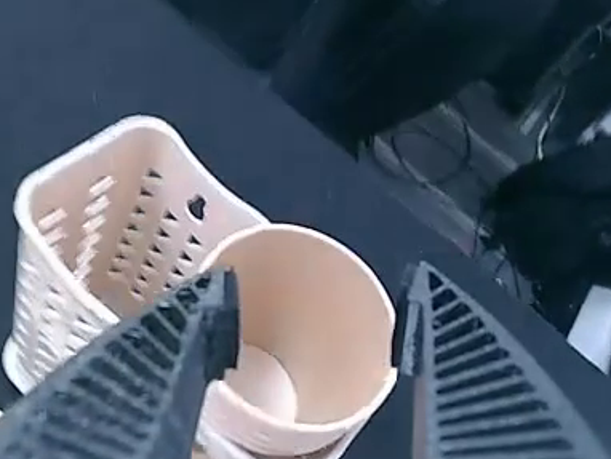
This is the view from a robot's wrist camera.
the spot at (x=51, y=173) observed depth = 28 centimetres
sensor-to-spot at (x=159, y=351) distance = 11 centimetres
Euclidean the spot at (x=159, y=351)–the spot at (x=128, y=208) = 24 centimetres
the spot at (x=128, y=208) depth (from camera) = 34 centimetres
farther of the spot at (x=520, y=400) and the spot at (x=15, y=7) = the spot at (x=15, y=7)
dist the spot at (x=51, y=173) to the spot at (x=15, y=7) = 26 centimetres
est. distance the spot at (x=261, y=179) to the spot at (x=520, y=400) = 40 centimetres
